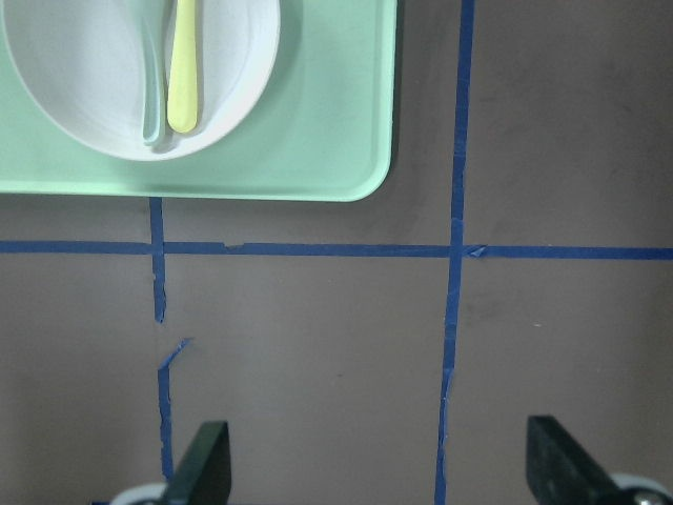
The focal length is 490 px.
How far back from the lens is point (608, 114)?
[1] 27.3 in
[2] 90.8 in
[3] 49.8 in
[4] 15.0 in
4
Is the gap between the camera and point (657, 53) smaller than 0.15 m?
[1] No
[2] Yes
1
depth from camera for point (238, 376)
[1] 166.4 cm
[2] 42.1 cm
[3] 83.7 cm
2
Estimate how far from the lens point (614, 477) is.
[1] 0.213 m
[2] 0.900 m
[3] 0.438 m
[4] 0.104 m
3
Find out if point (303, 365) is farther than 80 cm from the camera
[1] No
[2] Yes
1
